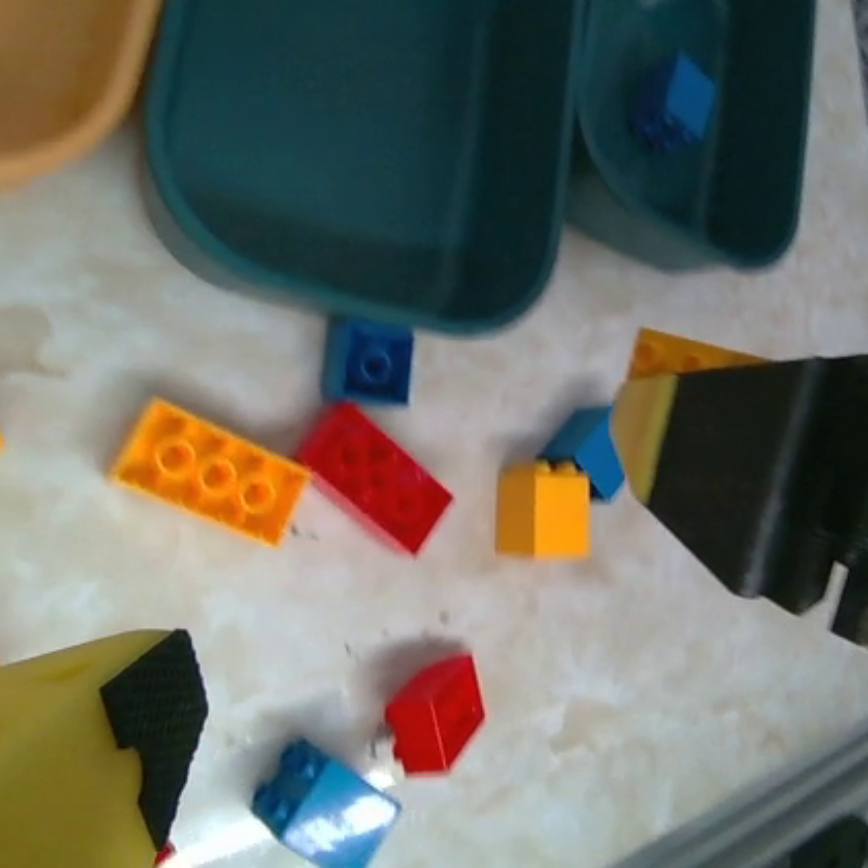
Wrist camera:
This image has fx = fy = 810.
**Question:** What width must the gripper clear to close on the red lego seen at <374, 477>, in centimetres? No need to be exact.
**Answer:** 3

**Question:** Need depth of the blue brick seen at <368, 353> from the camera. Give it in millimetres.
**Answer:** 336

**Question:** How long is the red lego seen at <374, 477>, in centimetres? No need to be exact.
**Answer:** 7

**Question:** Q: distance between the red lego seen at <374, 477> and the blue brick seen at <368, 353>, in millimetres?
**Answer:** 51

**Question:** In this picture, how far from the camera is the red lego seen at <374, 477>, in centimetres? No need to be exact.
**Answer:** 33

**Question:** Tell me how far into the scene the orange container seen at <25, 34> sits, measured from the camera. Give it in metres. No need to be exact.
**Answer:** 0.29

